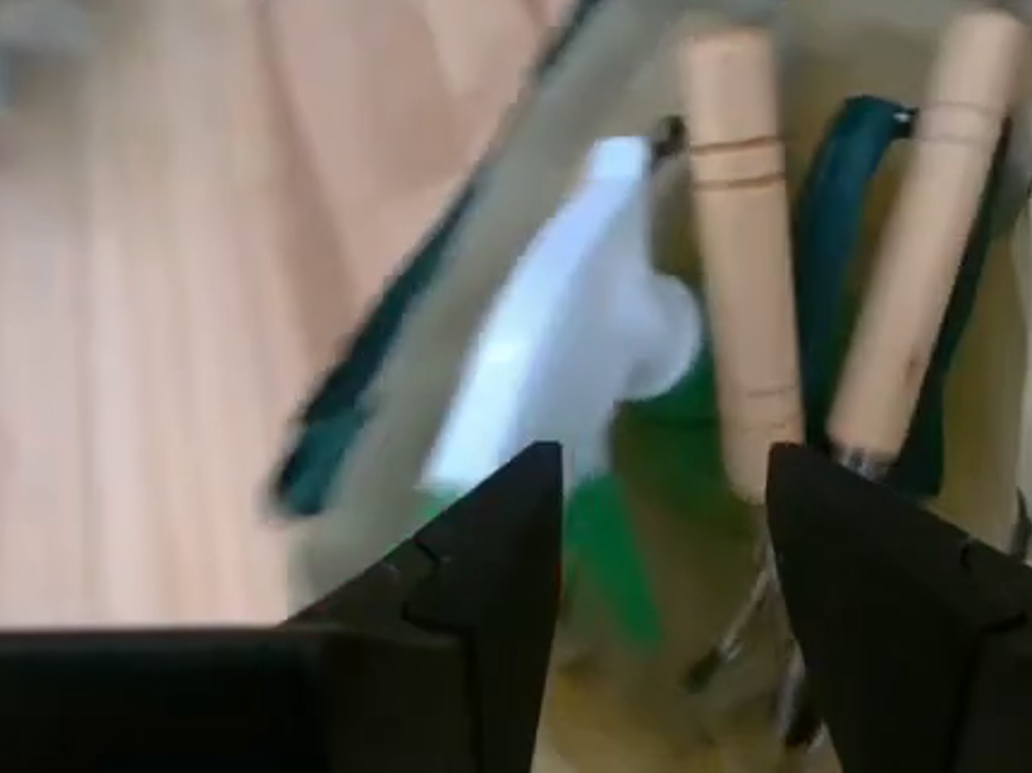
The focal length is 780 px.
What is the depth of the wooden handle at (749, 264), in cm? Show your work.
Physical span ≈ 1.7 cm
Edge pixels: (706, 269), (789, 261)
Span in the image = √((789 - 706)² + (269 - 261)²) = 83 px
Depth = focal length · physical span / span in the image = 780 · 1.7 / 83 = 16.0 cm
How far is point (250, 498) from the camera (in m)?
0.32
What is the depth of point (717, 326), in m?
0.16
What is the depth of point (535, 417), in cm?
13.0
